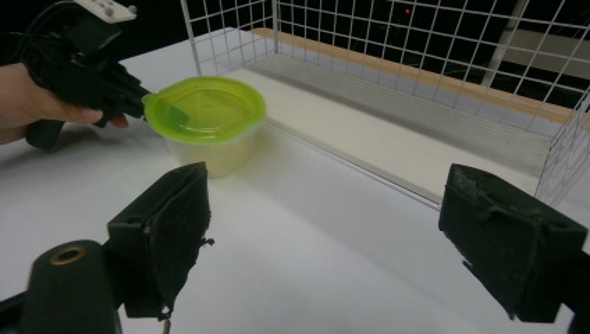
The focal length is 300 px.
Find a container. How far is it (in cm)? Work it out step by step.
Position in the image: (205, 113)
Endpoints: (169, 148), (250, 87)
Size in pixels = √((250 - 169)² + (148 - 87)²) = 101 px
Real size ≈ 10.0 cm
Distance = focal length · real size / size in pixels = 300 · 10.0 / 101 = 29.7 cm
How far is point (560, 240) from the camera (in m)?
0.060
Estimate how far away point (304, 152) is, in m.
0.327
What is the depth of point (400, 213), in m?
0.261
